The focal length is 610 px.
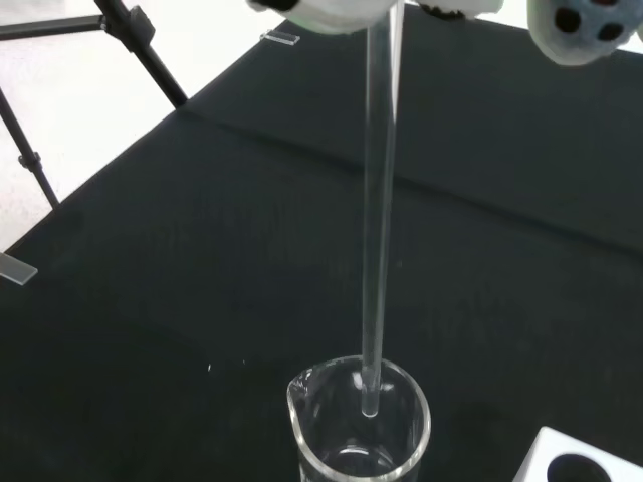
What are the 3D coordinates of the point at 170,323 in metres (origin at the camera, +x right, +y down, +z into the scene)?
(-0.115, 0.061, 0.459)

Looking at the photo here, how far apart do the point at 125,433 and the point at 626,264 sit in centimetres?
39.2

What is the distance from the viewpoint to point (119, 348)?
444 mm

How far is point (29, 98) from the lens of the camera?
1935mm

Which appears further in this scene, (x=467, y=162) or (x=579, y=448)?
(x=467, y=162)

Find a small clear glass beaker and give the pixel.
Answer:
(359, 429)

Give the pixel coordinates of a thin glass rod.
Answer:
(380, 201)

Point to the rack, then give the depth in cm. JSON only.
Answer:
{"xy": [578, 465], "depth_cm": 30.0}

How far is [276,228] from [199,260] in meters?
0.07

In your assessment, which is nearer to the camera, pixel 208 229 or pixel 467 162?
pixel 208 229

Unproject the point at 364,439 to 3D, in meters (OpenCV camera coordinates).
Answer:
(0.024, 0.117, 0.363)

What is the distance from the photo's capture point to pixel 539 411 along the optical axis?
1.323ft

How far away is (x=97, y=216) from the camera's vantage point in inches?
21.32

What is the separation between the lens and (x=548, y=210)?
53.4 cm

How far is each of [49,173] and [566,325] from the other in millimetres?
1553

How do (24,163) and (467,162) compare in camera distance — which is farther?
(24,163)

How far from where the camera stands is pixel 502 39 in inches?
29.18

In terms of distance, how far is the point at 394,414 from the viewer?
12.97 inches

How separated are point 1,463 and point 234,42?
184.5 centimetres

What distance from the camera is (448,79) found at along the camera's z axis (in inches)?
26.88
